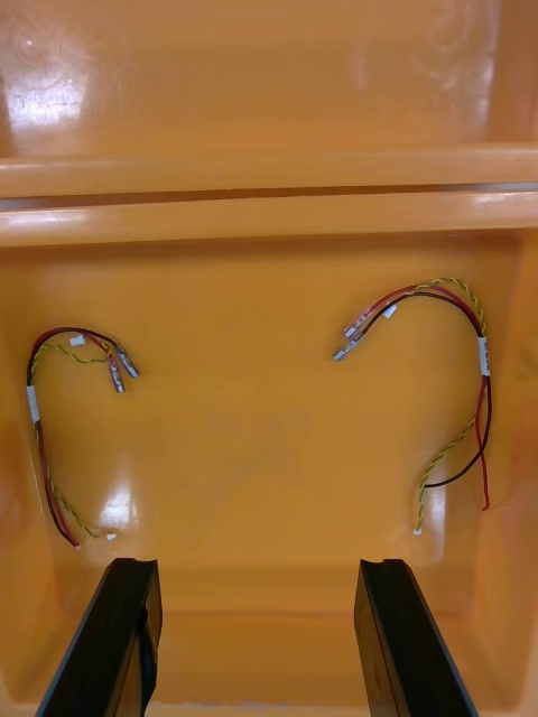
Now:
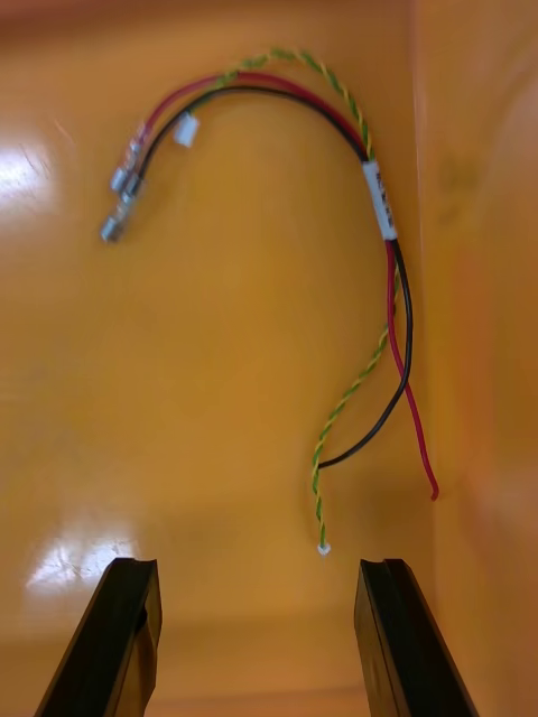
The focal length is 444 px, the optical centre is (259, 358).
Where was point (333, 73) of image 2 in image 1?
[471, 291]
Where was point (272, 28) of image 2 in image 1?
[444, 266]
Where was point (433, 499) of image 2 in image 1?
[483, 509]
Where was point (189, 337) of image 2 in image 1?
[367, 412]
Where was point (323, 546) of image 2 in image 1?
[417, 530]
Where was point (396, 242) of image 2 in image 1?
[488, 377]
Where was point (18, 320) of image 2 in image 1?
[274, 394]
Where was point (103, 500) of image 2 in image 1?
[297, 493]
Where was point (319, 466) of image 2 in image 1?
[424, 487]
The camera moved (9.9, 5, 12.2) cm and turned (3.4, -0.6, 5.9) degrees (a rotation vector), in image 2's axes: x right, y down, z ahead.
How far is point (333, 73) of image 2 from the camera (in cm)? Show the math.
In image 1: (471, 291)
Lens distortion: small
Without the rotation = (471, 291) rotated by (-3.4, 0.6, -5.9) degrees = (468, 296)
Shift in y = 296 - 73 = 223 px
Pixels from centre = 296 - 358 = -62 px
Depth = (focal length * move down - pixels from centre * move ahead) / shift = (444 * 5 - (-62) * 12.2) / 223 = (2220 - (-756.4)) / 223 = 2976.4 / 223 = 13.3 cm
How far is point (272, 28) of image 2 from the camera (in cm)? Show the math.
In image 1: (444, 266)
Lens distortion: small
Without the rotation = (444, 266) rotated by (-3.4, 0.6, -5.9) degrees = (438, 274)
Shift in y = 274 - 28 = 246 px
Pixels from centre = 274 - 358 = -84 px
Depth = (focal length * move down - pixels from centre * move ahead) / shift = (444 * 5 - (-84) * 12.2) / 246 = (2220 - (-1024.8)) / 246 = 3244.8 / 246 = 13.2 cm
